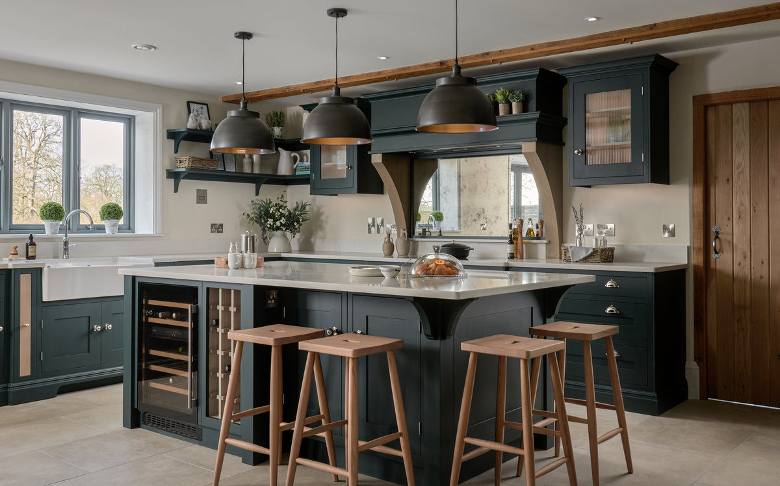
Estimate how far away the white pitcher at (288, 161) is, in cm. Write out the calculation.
Endpoints: (282, 148), (282, 175)
True size ≈ 26.6 cm
Apparent size = 175 − 148 = 27 px
Focal length ≈ 680 px
Distance from the camera = focal length × true size ÷ apparent size = 680 × 26.6 ÷ 27 = 669.9 cm
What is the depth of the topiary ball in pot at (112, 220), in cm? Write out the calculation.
Endpoints: (111, 202), (111, 234)
True size ≈ 26.7 cm
Apparent size = 234 − 202 = 32 px
Distance from the camera = focal length × true size ÷ apparent size = 680 × 26.7 ÷ 32 = 567.4 cm
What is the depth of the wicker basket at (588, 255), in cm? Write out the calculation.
Endpoints: (561, 254), (614, 255)
True size ≈ 36.8 cm
Apparent size = √((614 − 561)² + (255 − 254)²) = 53 px
Distance from the camera = focal length × true size ÷ apparent size = 680 × 36.8 ÷ 53 = 472.2 cm
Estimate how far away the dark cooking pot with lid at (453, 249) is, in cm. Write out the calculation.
Endpoints: (440, 245), (468, 255)
True size ≈ 23.4 cm
Apparent size = √((468 − 440)² + (255 − 245)²) = 30 px
Distance from the camera = focal length × true size ÷ apparent size = 680 × 23.4 ÷ 30 = 530.4 cm
